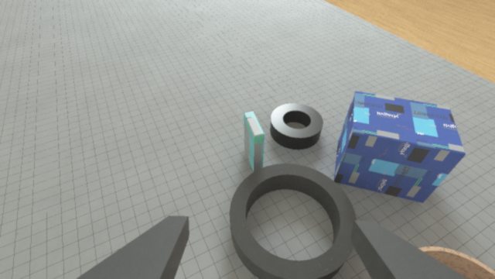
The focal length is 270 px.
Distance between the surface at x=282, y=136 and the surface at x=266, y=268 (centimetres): 14.2 centimeters
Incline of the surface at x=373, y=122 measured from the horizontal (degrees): 0°
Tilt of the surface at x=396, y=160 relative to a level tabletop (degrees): 90°
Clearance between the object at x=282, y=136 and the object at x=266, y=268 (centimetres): 4.0 centimeters
